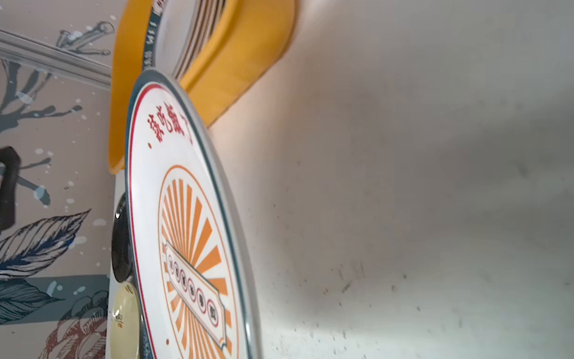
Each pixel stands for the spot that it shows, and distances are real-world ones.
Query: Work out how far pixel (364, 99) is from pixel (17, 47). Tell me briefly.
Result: roughly 80.5 centimeters
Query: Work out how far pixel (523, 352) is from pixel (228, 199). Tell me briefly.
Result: roughly 14.1 centimeters
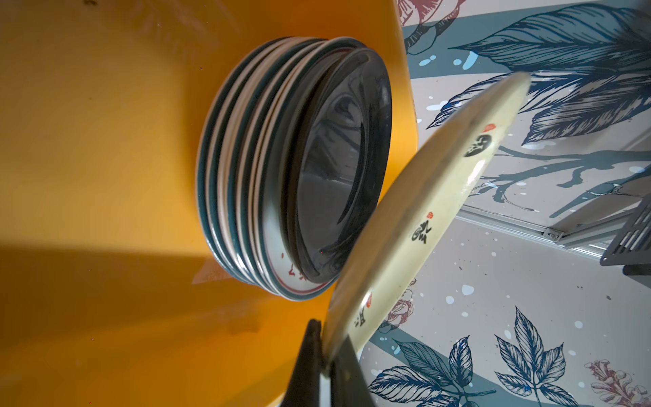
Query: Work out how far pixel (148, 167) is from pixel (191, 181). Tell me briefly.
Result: roughly 2.3 centimeters
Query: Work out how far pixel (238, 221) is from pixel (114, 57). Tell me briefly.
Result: roughly 8.2 centimeters
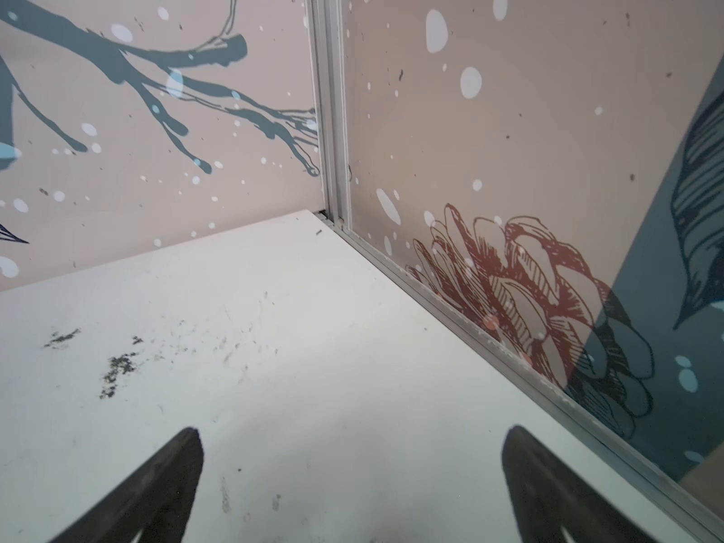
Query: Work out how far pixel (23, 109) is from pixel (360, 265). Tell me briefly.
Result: roughly 41.7 centimeters
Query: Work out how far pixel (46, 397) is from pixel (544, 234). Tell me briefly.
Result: roughly 43.3 centimeters
